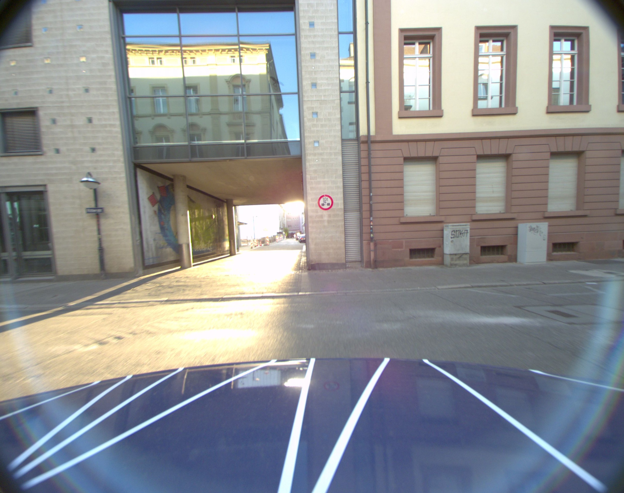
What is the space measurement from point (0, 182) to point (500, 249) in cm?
1787

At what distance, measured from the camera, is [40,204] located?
366 inches

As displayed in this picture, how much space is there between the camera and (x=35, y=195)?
25.2ft

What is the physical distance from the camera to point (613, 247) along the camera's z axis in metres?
8.20

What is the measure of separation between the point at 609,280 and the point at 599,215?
363 cm

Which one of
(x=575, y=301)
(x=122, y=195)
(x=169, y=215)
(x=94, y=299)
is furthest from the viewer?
(x=169, y=215)

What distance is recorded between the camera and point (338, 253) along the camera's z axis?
8.05 metres

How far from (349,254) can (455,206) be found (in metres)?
4.23

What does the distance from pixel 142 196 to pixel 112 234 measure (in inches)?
67.4

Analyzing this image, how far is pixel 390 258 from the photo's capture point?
8023 millimetres

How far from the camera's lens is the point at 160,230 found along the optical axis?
30.6 feet

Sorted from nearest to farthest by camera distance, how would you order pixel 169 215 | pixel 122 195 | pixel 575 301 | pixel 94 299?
pixel 575 301, pixel 94 299, pixel 122 195, pixel 169 215

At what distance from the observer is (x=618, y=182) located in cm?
809

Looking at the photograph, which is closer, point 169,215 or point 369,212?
point 369,212

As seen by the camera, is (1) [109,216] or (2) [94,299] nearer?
(2) [94,299]

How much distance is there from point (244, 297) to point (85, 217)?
6.54m

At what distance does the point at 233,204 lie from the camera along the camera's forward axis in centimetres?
1671

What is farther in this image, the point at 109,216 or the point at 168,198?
the point at 168,198

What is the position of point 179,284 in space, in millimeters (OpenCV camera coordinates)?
(-4552, 1202, 7483)

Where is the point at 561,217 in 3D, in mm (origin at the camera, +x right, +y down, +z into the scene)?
(9134, -1134, 8054)

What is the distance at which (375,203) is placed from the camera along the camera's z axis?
7891 mm

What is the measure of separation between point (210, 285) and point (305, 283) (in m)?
3.10

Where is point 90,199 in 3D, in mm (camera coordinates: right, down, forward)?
(-7800, -1731, 7678)
